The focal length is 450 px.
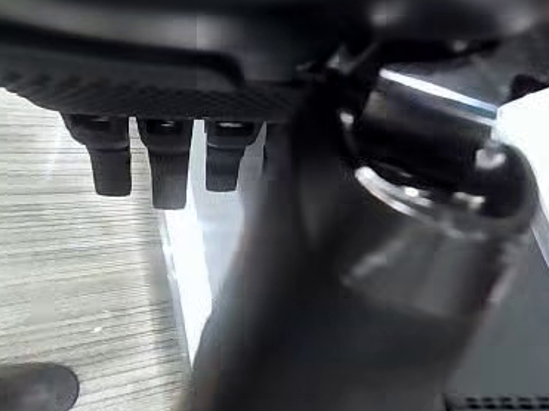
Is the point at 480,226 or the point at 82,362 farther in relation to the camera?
the point at 82,362

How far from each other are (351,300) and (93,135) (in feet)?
0.276

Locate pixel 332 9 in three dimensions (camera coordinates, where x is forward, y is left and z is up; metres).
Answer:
(0.055, -0.007, 0.023)

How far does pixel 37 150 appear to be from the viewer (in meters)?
0.557

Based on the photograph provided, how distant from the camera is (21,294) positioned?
1.662 feet

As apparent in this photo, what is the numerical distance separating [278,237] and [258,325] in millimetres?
16

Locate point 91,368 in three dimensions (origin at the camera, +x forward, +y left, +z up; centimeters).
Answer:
(51.9, 22.1, -19.7)

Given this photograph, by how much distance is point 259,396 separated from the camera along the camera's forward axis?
0.258 feet

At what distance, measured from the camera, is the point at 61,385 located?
477 millimetres

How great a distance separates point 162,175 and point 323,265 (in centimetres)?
9.2

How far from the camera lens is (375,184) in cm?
6.0

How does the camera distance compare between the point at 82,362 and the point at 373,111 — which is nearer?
the point at 373,111

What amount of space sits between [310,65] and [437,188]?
2.4 cm

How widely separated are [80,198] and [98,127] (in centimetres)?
50.0

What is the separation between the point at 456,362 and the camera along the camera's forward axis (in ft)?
0.237

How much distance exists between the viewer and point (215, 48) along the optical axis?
0.057m

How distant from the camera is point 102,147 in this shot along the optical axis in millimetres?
126

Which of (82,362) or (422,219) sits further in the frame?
(82,362)

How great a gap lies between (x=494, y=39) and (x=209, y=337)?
6.8cm

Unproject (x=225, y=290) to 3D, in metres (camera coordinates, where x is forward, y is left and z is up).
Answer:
(0.083, 0.009, -0.016)

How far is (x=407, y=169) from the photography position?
2.56 inches
